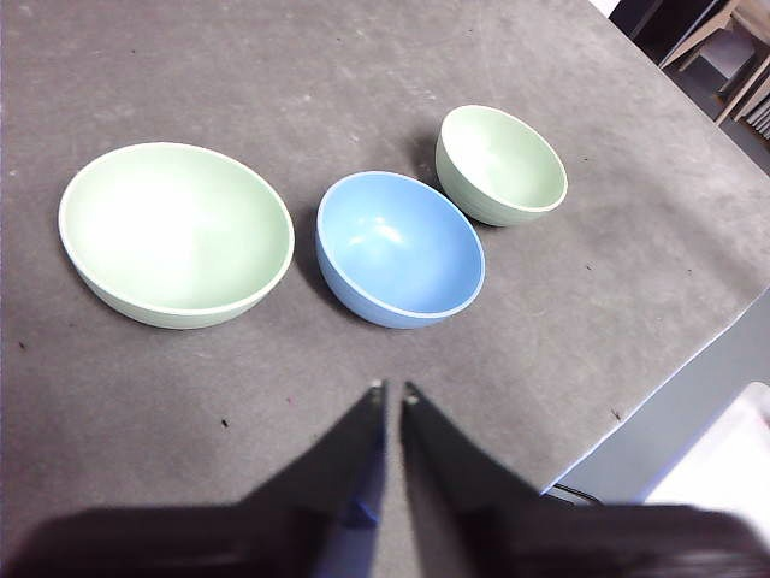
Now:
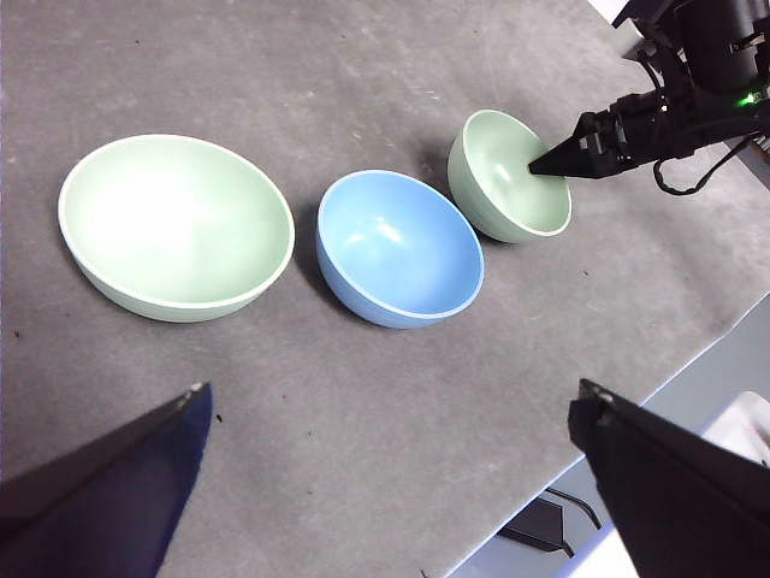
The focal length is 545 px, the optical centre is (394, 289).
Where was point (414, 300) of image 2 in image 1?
[415, 300]
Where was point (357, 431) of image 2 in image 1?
hidden
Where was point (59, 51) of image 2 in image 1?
[56, 63]
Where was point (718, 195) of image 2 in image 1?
[720, 186]
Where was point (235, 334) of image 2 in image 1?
[238, 339]
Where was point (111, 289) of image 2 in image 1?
[113, 298]
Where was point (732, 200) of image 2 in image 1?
[734, 190]
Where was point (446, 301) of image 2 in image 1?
[448, 300]
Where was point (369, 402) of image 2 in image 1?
hidden
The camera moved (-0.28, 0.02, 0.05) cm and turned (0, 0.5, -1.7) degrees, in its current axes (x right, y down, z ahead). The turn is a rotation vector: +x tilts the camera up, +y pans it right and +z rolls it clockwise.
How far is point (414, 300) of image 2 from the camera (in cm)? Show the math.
In image 1: (415, 300)
Lens distortion: small
Without the rotation = (415, 300) rotated by (0, -0.5, 1.7) degrees = (410, 301)
Disparity in x = 410 - 414 = -4 px, too small to triangulate
Estimated depth ≈ 43.1 cm
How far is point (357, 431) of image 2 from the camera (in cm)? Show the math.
In image 1: hidden, so can't triangulate
Estimated depth ≈ 37.1 cm
